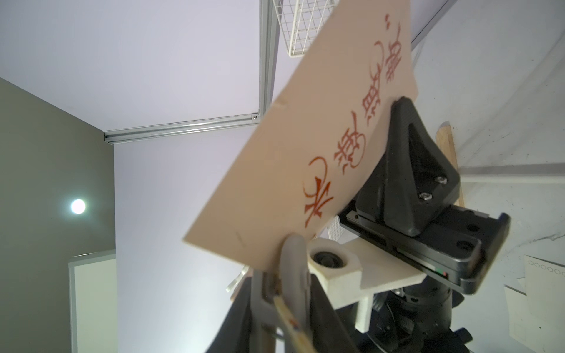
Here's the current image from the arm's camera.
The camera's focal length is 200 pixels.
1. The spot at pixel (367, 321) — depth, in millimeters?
I'd say 113 mm.
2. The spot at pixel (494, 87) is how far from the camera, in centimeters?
Close to 35.9 cm.
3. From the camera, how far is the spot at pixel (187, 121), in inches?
It's about 28.2 in away.
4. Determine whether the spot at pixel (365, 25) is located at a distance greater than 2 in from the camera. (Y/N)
Y
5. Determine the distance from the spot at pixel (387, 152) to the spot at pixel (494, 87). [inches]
Approximately 16.4 in.
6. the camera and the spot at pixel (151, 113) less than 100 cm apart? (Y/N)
Y
